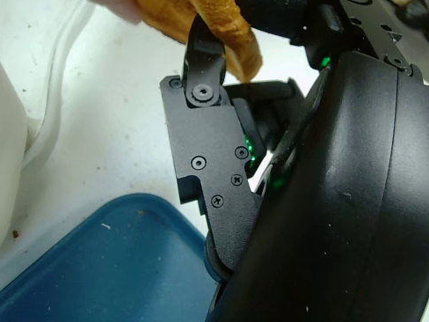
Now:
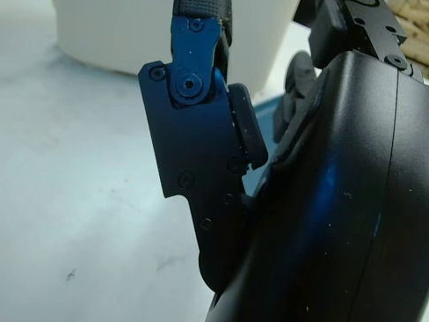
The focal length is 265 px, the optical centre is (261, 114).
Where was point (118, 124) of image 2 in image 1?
out of view
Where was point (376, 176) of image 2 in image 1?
on the gripper
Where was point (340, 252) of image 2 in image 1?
on the gripper
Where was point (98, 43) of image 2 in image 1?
out of view
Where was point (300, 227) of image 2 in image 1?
on the gripper
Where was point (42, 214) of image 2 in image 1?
out of view
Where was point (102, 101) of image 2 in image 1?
out of view
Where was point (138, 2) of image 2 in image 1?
out of view
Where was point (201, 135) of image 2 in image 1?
moved
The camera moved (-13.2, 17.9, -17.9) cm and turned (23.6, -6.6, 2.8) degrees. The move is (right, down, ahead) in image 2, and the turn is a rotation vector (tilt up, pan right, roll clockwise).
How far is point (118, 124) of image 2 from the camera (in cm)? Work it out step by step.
Match in image 1: out of view, so can't triangulate
Depth by eye: about 24.0 cm
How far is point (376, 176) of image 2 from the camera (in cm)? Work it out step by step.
Match in image 1: it moves with the camera, so can't triangulate
Depth by eye: about 5.9 cm
